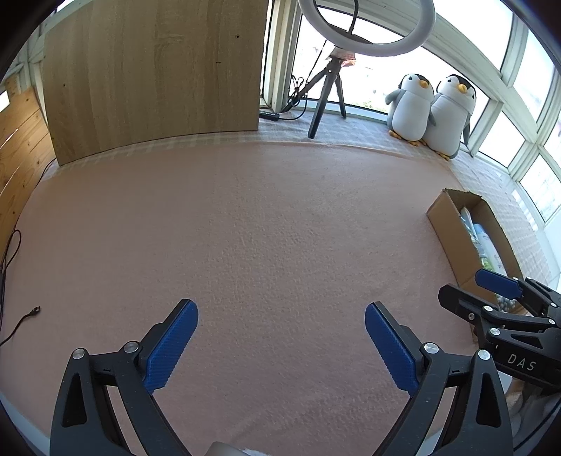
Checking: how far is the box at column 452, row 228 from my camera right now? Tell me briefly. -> 26.6 cm from the camera.
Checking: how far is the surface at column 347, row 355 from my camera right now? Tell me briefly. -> 19.3 cm from the camera.
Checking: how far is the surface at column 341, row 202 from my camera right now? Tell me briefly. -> 31.4 cm from the camera.
